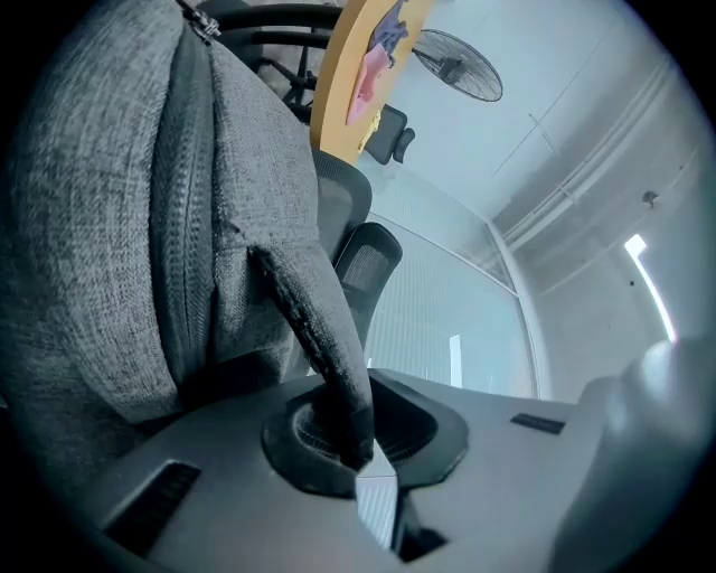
(1) Point (417,318) is how far from the camera? (Unit: m) Just the number.
Solution: 0.660
(2) i need the depth for point (495,257)
(Unit: m) Just the number.
Solution: 1.330
(3) Nearer to camera: point (420,214), or point (361,186)?
Solution: point (361,186)
(4) How far away from the viewer does point (375,153) sit? (Unit: m) Just the number.
Solution: 1.184
(5) nearer the camera? point (417,170) or point (327,219)
Solution: point (327,219)
(6) What's the length of the vector from point (495,257) to point (417,170)? (Unit: m) Just the number.
Solution: 1.185
(7) Give an estimate of the distance between point (420,214) and point (375,153). (Unit: m) Just the number.
Solution: 0.667
